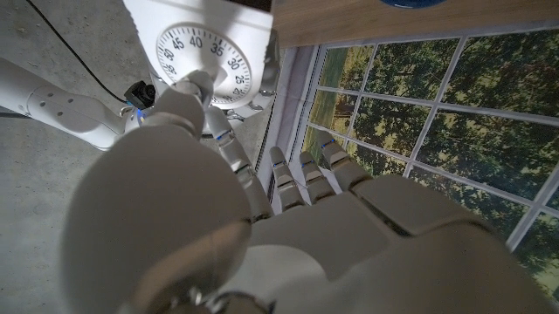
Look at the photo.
Which one is less deep in the scene, the numbered dial at column 203, row 48 or pixel column 390, row 37? Tell me briefly.
Answer:
The numbered dial at column 203, row 48, I think.
What distance separates pixel column 449, row 150 from the numbered dial at column 203, row 48? Tell me briefly.
Answer:
Best guess: 20.8 inches.
I want to know how far pixel column 191, row 46 is from the camera. Tell me briefly.
Answer:
4.2 inches, roughly.
how far between pixel column 191, row 46 and pixel column 479, row 191
Tell me briefly.
Answer:
~21.4 inches
Check whether the distance from the camera to pixel column 479, row 191 exceeds 40 inches. Return a boolean.
Answer:
false
